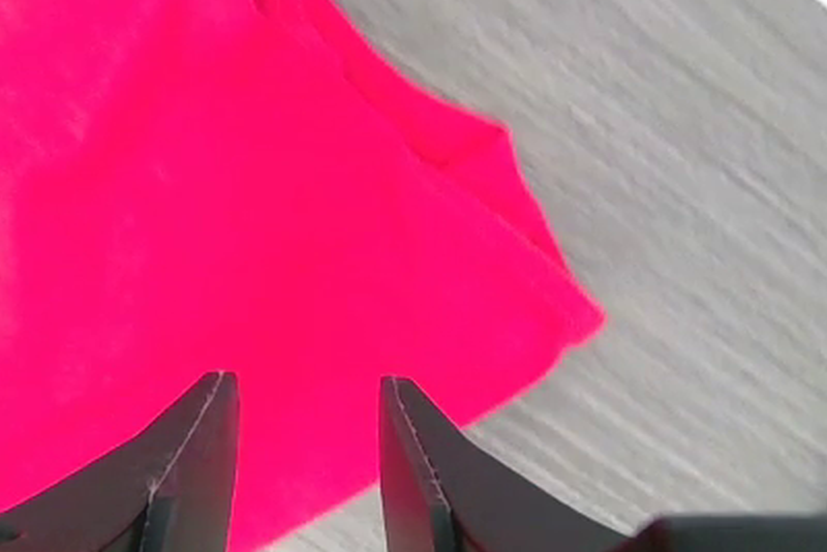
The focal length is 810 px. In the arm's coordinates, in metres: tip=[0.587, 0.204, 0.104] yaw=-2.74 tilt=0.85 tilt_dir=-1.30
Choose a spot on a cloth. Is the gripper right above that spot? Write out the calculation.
Cloth: pixel (32, 143)
Going straight down, the gripper lands at: (264, 351)
Offset right in the picture ~ -0.062 m
Offset up in the picture ~ 0.056 m
Picture right, in the arm's axes = (cos(yaw), sin(yaw)) = (cos(-2.74), sin(-2.74)) = (-0.920, -0.391)
Picture up, in the arm's axes = (-sin(yaw), cos(yaw)) = (0.391, -0.920)
Move = offset right * picture right + offset up * picture up = -0.062 * (-0.920, -0.391) + 0.056 * (0.391, -0.920) = (0.079, -0.027) m
Target = tip + move = (0.587, 0.204) + (0.079, -0.027) = (0.666, 0.177) m
Distance to move = sqrt(0.079**2 + (-0.027)**2) = 0.083 m
Lined up (within 0.02 m)? 0.083 >= 0.02, so no
